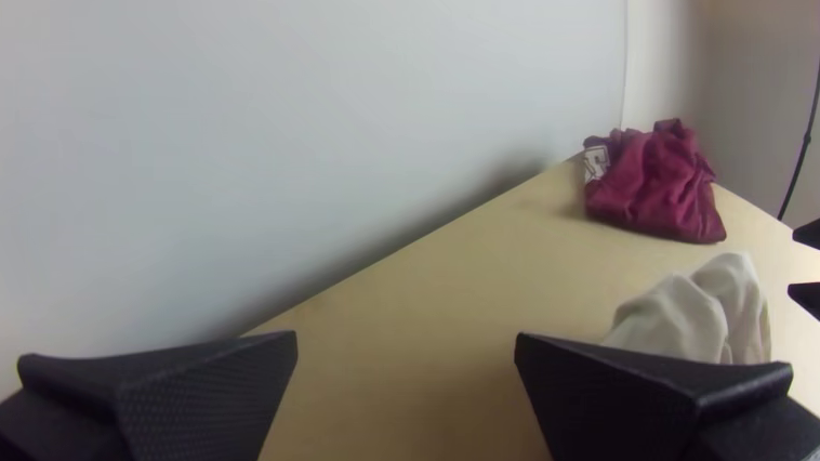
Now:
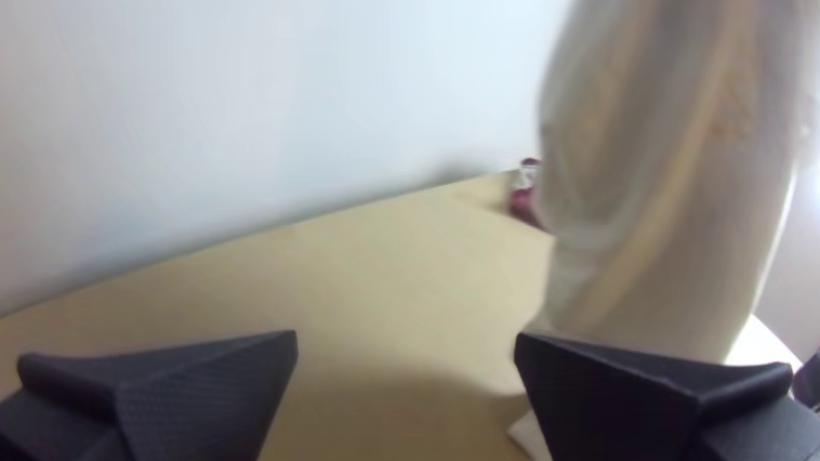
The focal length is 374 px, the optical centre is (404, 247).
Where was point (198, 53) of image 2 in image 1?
[157, 113]
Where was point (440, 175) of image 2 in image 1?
[494, 176]
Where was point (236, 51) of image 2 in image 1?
[202, 97]
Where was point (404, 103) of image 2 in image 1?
[431, 103]
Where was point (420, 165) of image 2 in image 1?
[468, 170]
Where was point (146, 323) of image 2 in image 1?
hidden
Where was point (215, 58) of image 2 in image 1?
[180, 113]
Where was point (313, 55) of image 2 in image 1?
[300, 75]
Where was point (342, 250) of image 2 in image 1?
[389, 317]
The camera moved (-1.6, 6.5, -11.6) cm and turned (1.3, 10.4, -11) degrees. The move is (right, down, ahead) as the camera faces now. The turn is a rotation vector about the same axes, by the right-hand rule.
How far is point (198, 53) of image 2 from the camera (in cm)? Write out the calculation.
In image 1: (157, 113)
Lens distortion: too large to triangulate
Depth ≈ 38.9 cm
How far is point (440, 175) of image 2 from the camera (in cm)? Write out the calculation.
In image 1: (494, 176)
Lens distortion: small
With the camera's turn undone = (494, 176) rotated by (-1.3, -10.4, 11) degrees = (435, 198)
Disparity in y = 198 - 175 = 23 px
Pixels from centre = 198 - 247 = -49 px
Depth = (focal length * move down - pixels from centre * move ahead) / disparity = (374 * 6.5 - (-49) * (-11.6)) / 23 = (2431 - 568.4) / 23 = 1862.6 / 23 = 81.0 cm
